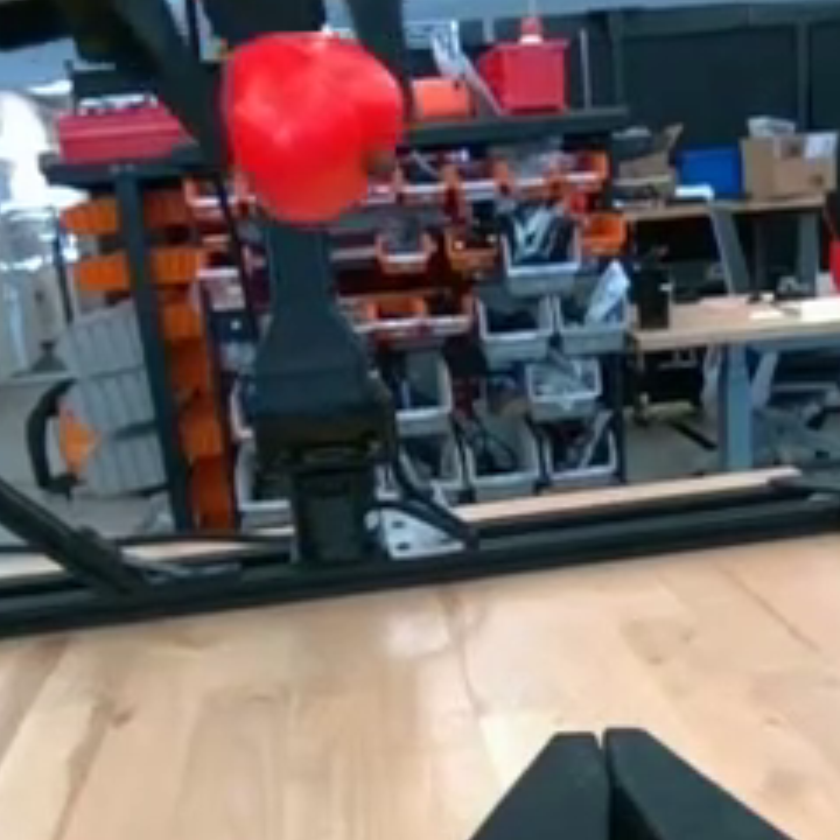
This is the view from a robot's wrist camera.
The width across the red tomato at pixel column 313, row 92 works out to 5.3 centimetres.
